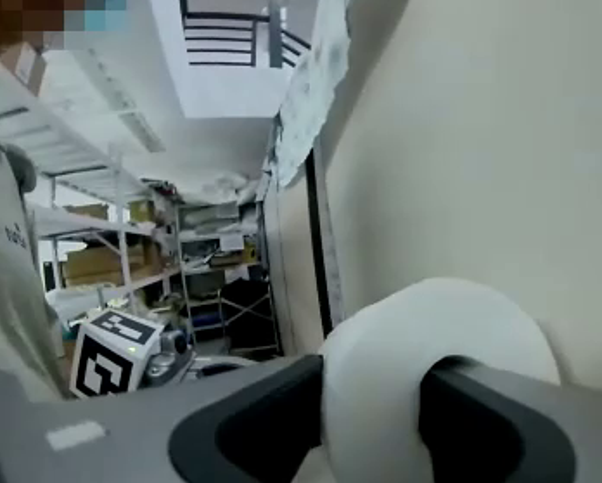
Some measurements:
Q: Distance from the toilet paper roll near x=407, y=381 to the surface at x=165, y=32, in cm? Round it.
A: 218 cm
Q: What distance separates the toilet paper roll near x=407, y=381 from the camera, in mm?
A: 81 mm
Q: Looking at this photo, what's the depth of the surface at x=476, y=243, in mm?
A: 141 mm
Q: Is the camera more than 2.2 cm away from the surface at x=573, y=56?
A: yes
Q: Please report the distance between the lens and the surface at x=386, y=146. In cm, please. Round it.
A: 27 cm
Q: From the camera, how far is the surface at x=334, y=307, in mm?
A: 810 mm
